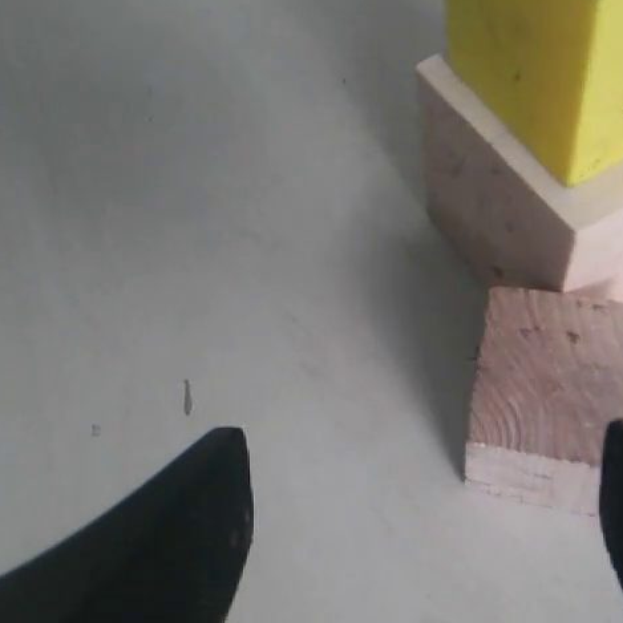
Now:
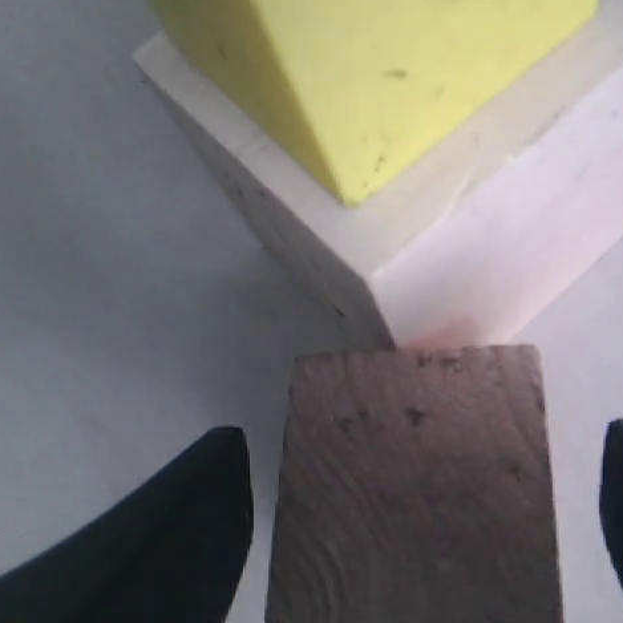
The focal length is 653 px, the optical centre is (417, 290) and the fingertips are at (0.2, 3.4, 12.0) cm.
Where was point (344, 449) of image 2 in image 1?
[524, 347]
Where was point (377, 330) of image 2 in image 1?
[547, 278]
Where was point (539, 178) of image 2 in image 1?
out of view
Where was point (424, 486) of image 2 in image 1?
[576, 378]
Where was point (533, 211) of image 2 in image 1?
out of view
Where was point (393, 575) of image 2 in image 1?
[553, 425]
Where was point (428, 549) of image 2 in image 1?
[576, 414]
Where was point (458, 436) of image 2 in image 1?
[601, 353]
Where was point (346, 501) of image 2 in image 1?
[523, 377]
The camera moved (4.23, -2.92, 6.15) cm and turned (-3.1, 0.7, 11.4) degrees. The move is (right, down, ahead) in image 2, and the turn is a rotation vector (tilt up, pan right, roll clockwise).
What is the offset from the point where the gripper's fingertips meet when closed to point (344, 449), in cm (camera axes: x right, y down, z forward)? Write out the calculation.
Match in image 1: (524, 347)
Lens distortion: small
Corrected for the turn = (524, 347) rotated by (3.1, -0.7, -11.4) degrees = (521, 290)
Parallax in x = 521 - 344 = 177 px
Pixels from centre = 521 - 417 = 104 px
Depth = (focal length · move right - pixels from centre · move ahead) / parallax = (653 · 4.23 - 104 · 6.15) / 177 = (2762.19 - 639.6) / 177 = 2122.59 / 177 = 12.0 cm
Right of the camera = (x - centre x) · depth / focal length = (344 - 417) · 12.0 / 653 = -1.3 cm
Down from the camera = (y - centre y) · depth / focal length = (449 - 290) · 12.0 / 653 = 2.9 cm
Offset = (right, down, depth) - fingertips = (-1.3, 2.9, 12.0) - (0.2, 3.4, 12.0) = (-1.5, -0.5, 0.0) cm
Between the fingers? yes
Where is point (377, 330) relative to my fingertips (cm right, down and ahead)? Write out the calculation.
Match in image 1: (547, 278)
Lens distortion: small
Corrected for the turn = (547, 278) rotated by (3.1, -0.7, -11.4) degrees = (531, 218)
Parallax in x = 531 - 377 = 154 px
Pixels from centre = 531 - 417 = 114 px
Depth = (focal length · move right - pixels from centre · move ahead) / parallax = (653 · 4.23 - 114 · 6.15) / 154 = (2762.19 - 701.1) / 154 = 2061.09 / 154 = 13.4 cm
Right of the camera = (x - centre x) · depth / focal length = (377 - 417) · 13.4 / 653 = -0.8 cm
Down from the camera = (y - centre y) · depth / focal length = (330 - 290) · 13.4 / 653 = 0.8 cm
Offset = (right, down, depth) - fingertips = (-0.8, 0.8, 13.4) - (0.2, 3.4, 12.0) = (-1.0, -2.6, 1.4) cm
Between the fingers? no
